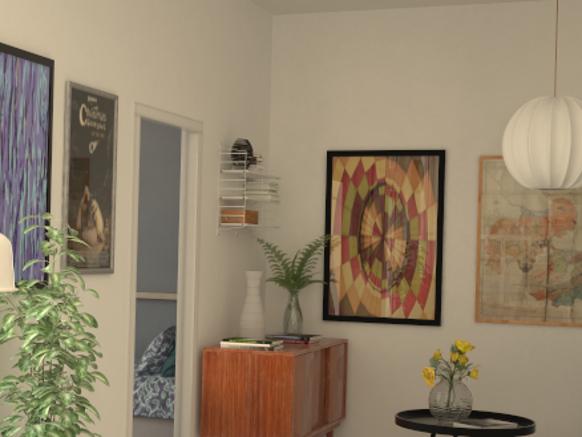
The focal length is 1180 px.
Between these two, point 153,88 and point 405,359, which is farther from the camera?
point 405,359

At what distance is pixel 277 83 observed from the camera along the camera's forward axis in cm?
807

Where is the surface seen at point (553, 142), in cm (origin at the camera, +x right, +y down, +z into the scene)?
(137, -40, 640)

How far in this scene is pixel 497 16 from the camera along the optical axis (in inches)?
302

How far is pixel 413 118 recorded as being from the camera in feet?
25.6

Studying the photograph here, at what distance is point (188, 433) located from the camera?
6.72m

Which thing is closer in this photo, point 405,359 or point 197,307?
point 197,307

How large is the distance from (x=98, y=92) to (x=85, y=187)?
47cm

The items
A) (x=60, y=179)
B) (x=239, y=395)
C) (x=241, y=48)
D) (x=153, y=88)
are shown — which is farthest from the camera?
(x=241, y=48)

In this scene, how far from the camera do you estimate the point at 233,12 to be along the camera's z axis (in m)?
7.32

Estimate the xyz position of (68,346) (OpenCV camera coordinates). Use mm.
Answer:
(-810, 466, 4234)

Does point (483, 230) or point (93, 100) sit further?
point (483, 230)

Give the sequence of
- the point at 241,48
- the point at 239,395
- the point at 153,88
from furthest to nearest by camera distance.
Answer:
the point at 241,48 → the point at 239,395 → the point at 153,88

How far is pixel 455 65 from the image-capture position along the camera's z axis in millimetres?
7741

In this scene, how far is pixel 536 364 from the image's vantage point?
753 cm

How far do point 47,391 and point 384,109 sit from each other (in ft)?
13.5

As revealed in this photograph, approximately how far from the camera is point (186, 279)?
676cm

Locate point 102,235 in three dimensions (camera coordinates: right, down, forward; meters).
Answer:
(-0.89, 0.08, 5.55)

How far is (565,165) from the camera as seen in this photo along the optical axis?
21.0 feet

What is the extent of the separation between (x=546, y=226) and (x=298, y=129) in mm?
1734

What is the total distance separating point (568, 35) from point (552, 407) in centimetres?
230

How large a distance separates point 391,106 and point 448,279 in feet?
3.89

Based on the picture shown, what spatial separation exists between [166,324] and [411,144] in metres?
2.10
